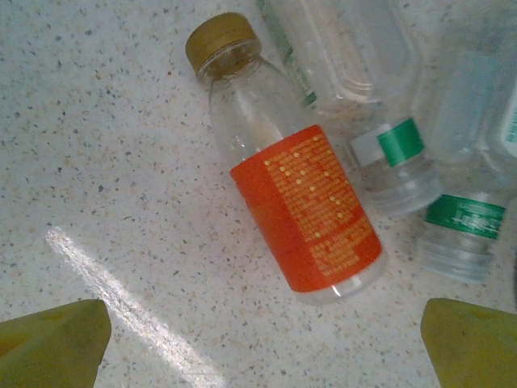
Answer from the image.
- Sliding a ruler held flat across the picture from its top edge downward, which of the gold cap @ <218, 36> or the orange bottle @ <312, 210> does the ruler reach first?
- the gold cap
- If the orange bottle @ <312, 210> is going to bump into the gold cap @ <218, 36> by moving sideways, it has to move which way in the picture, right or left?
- left
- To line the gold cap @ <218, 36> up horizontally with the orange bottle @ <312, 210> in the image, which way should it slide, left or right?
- right
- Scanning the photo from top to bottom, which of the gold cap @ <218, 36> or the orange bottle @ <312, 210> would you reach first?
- the gold cap
